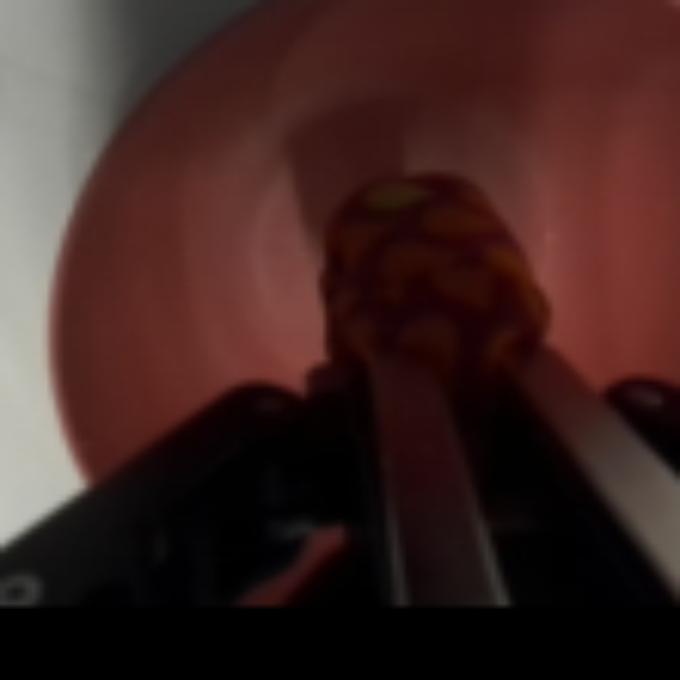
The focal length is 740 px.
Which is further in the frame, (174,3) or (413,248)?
(174,3)

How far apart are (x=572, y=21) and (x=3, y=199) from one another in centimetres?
15.4

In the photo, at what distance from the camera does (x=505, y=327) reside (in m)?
0.120

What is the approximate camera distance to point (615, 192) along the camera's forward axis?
0.203 m

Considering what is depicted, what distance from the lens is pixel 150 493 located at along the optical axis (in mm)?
94

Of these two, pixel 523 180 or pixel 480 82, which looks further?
pixel 523 180

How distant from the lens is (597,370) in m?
0.226

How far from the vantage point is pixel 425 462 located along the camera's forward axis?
0.303 ft

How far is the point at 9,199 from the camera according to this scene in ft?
0.651

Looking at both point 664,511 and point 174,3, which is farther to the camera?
point 174,3

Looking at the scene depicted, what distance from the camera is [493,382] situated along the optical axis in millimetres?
119

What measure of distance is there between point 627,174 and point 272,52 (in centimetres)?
9.8

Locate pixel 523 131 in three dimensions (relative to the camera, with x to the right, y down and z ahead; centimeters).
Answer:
(5.0, -5.7, 20.2)

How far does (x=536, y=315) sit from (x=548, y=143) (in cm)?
9.7

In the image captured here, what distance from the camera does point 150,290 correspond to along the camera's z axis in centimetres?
18.9

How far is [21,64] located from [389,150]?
102 millimetres

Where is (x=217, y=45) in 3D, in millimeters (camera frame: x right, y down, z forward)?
(-22, -54, 129)
